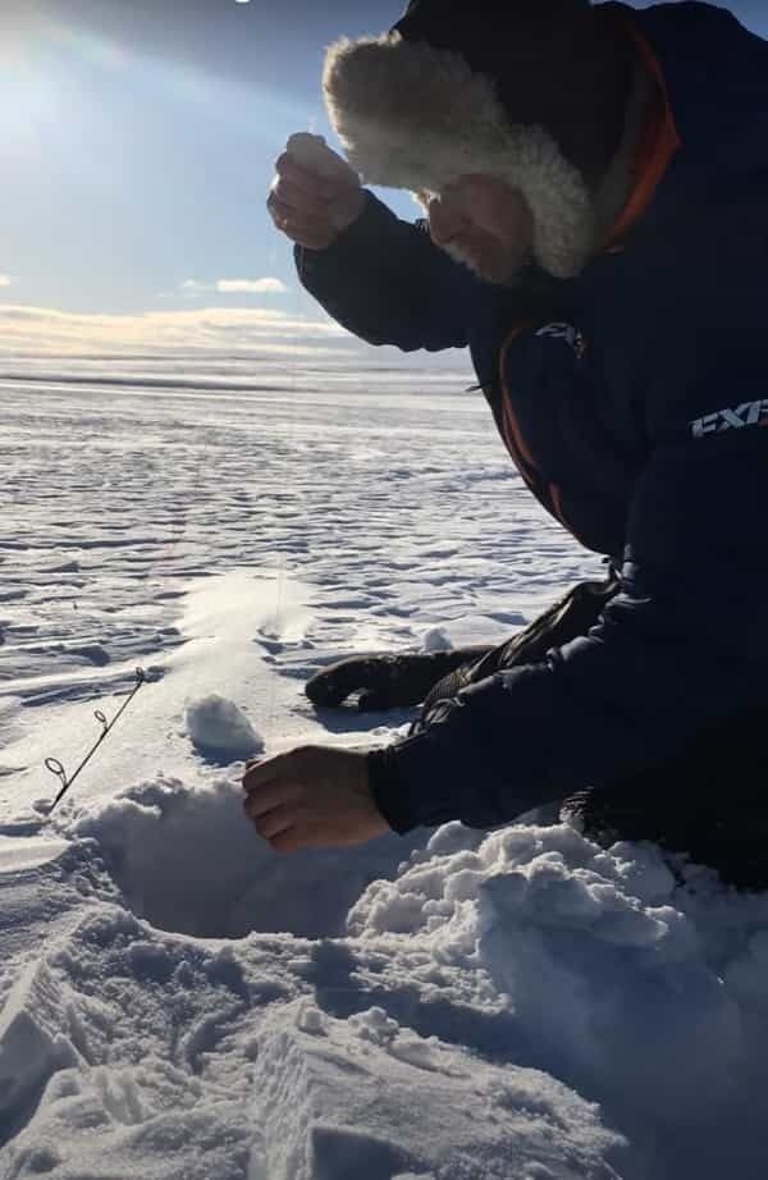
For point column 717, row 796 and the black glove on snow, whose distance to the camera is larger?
the black glove on snow

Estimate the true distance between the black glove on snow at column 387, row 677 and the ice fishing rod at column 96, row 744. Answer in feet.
~1.6 ft

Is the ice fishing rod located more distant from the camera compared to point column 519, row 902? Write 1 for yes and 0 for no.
1

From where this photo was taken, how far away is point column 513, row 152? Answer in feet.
~4.4 ft

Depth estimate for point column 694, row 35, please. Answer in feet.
~4.4 ft

